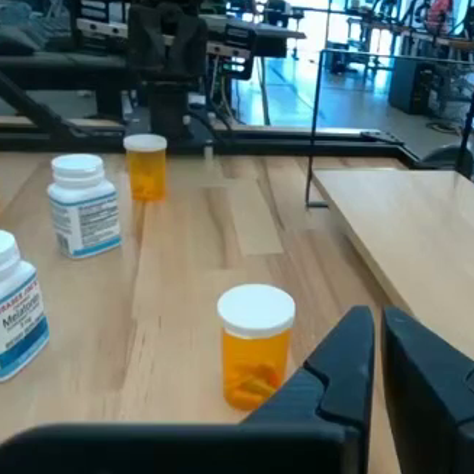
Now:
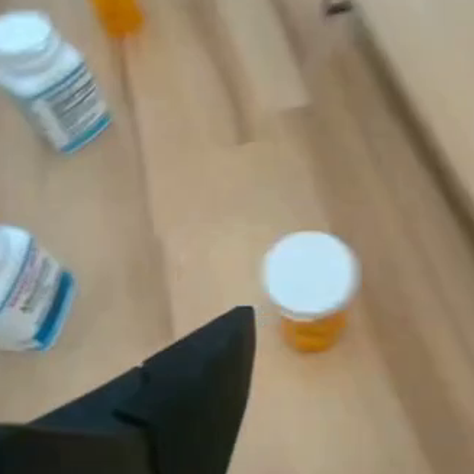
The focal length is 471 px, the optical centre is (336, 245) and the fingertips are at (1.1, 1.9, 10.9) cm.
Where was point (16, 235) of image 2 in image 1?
[26, 266]
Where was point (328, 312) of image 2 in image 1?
[265, 330]
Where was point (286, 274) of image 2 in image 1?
[236, 304]
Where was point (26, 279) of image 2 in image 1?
[19, 298]
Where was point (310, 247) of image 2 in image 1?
[261, 291]
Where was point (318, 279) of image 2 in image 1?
[262, 309]
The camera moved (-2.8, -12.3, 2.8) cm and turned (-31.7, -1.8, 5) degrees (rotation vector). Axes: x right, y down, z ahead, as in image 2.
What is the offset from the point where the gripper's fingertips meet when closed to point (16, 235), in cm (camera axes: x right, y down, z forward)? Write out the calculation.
Same point in image 1: (26, 266)
Lens distortion: small
With the camera's turn undone = (26, 266) rotated by (31.7, 1.8, -5) degrees = (2, 17)
Shift in y = 17 - 235 = -218 px
Pixels from centre = 17 - 245 = -228 px
Depth = (focal length × move down - pixels from centre × move ahead) / shift = (471 × (-12.3) - (-228) × 2.8) / (-218) = (-5793.3 - (-638.4)) / (-218) = -5154.9 / (-218) = 23.6 cm
Right of the camera ≈ -16.2 cm
Down from the camera ≈ -0.5 cm
Offset = (right, down, depth) - fingertips = (-16.2, -0.5, 23.6) - (1.1, 1.9, 10.9) = (-17.3, -2.4, 12.7) cm
Between the fingers? no
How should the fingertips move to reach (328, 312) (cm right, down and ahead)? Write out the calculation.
Same point in image 1: (265, 330)
Lens distortion: small
With the camera's turn undone = (265, 330) rotated by (31.7, 1.8, -5) degrees = (273, 66)
Shift in y = 66 - 312 = -246 px
Pixels from centre = 66 - 245 = -179 px
Depth = (focal length × move down - pixels from centre × move ahead) / shift = (471 × (-12.3) - (-179) × 2.8) / (-246) = (-5793.3 - (-501.2)) / (-246) = -5292.1 / (-246) = 21.5 cm
Right of the camera = (x - centre x) × depth / focal length = (328 - 336) × 21.5 / 471 = -0.4 cm
Down from the camera = (y - centre y) × depth / focal length = (312 - 245) × 21.5 / 471 = 3.1 cm
Offset = (right, down, depth) - fingertips = (-0.4, 3.1, 21.5) - (1.1, 1.9, 10.9) = (-1.5, 1.2, 10.6) cm
Between the fingers? no
